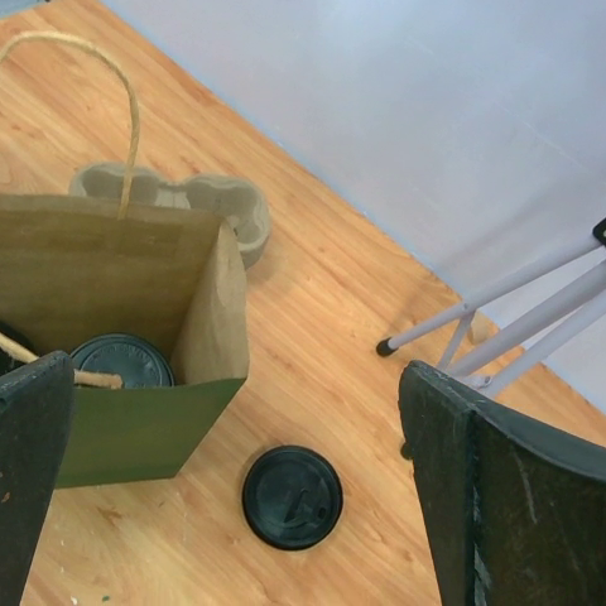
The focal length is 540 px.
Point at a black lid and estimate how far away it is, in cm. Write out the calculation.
Pixel: (294, 498)
Endpoints: (292, 446), (292, 549)
Span in pixels = 549 - 446 = 103 px
Actual span ≈ 9.3 cm
Depth = focal length · actual span / span in pixels = 540 · 9.3 / 103 = 48.8 cm
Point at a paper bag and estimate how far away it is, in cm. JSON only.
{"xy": [75, 272], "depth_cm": 37.3}
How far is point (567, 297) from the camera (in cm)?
42.2
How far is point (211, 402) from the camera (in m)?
0.315
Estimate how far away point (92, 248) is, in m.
0.354
